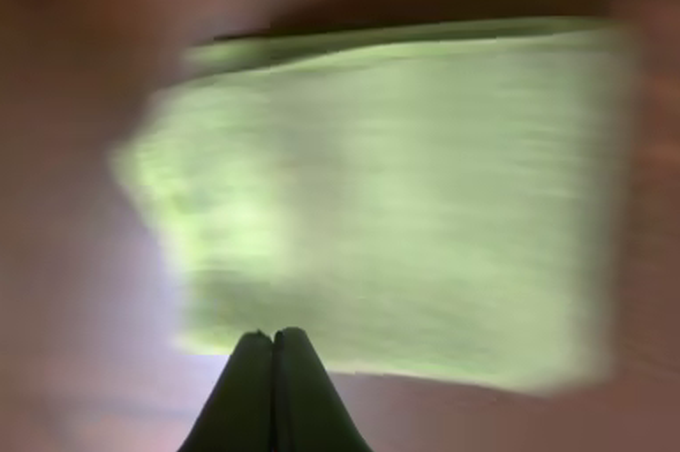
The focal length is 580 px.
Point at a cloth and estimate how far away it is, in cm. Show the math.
Location: (373, 172)
Opposite edges: (126, 163), (613, 211)
Apparent span = √((613 − 126)² + (211 − 163)²) = 489 px
Actual span ≈ 19.7 cm
Depth = focal length × actual span ÷ apparent span = 580 × 19.7 ÷ 489 = 23.4 cm
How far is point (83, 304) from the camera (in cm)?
28.8
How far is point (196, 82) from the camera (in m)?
0.24
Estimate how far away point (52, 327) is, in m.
0.30
